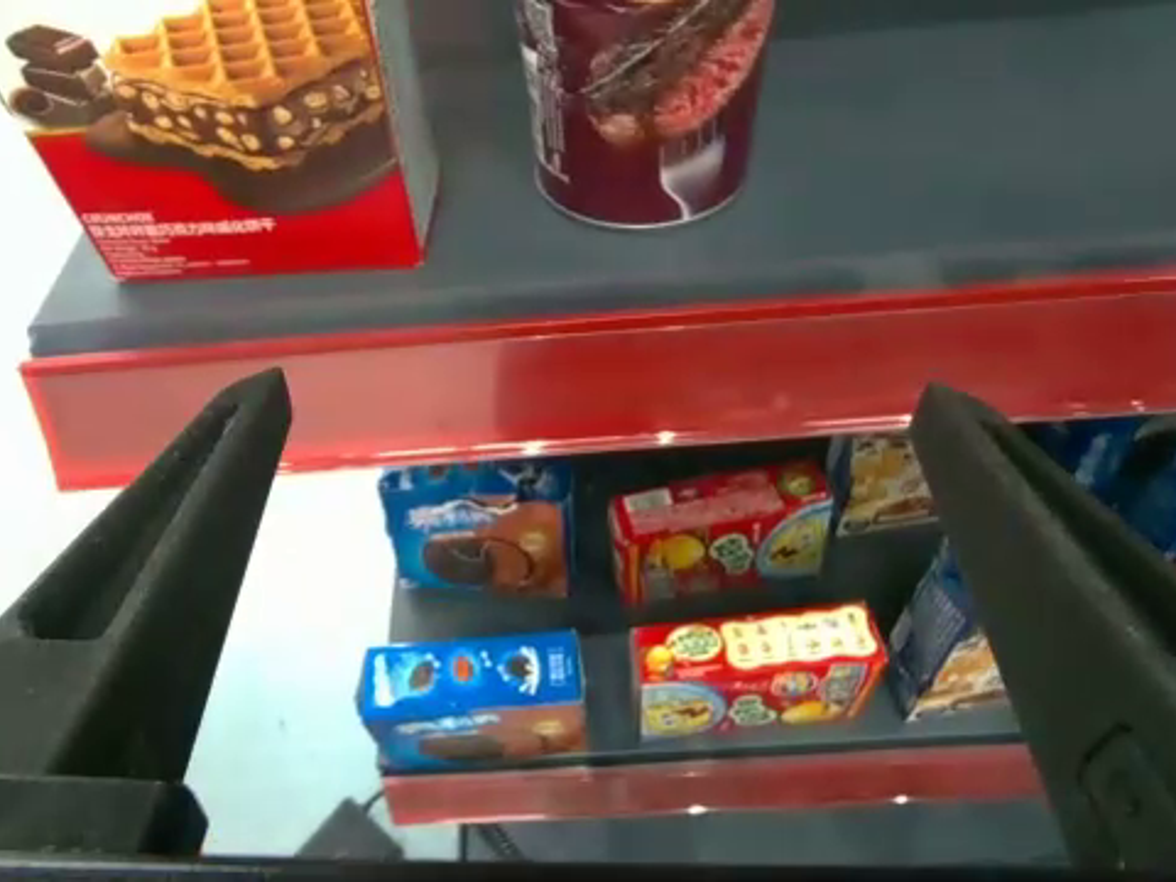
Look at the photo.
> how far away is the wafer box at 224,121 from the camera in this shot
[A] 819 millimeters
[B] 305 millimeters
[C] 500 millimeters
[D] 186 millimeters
[D] 186 millimeters
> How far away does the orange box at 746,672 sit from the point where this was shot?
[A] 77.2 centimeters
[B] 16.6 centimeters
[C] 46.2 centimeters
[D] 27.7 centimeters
[C] 46.2 centimeters
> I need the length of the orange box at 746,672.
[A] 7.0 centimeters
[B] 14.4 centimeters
[B] 14.4 centimeters
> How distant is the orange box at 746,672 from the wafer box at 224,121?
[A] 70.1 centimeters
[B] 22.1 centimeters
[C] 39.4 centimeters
[C] 39.4 centimeters
